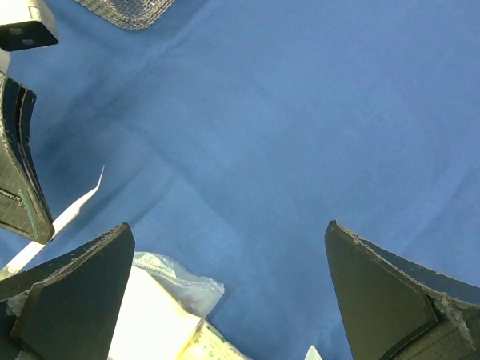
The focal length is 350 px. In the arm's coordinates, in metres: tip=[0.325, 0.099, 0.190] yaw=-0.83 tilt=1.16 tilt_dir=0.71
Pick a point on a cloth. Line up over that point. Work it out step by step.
Cloth: at (274, 116)
Spot straight below the gripper: (219, 262)
Offset right in the picture ≈ 0.056 m
Offset up in the picture ≈ 0.148 m
Picture right, in the arm's axes = (cos(yaw), sin(yaw)) = (cos(-0.83), sin(-0.83)) = (0.675, -0.738)
Picture up, in the arm's axes = (-sin(yaw), cos(yaw)) = (0.738, 0.675)
Move = offset right × picture right + offset up × picture up = 0.056 × (0.675, -0.738) + 0.148 × (0.738, 0.675) = (0.147, 0.059) m
New position = tip + move = (0.325, 0.099) + (0.147, 0.059) = (0.472, 0.158) m
Distance to move = √(0.147² + 0.059²) = 0.158 m
Lined up before the move (within 0.02 m)? 0.158 ≥ 0.02, so no
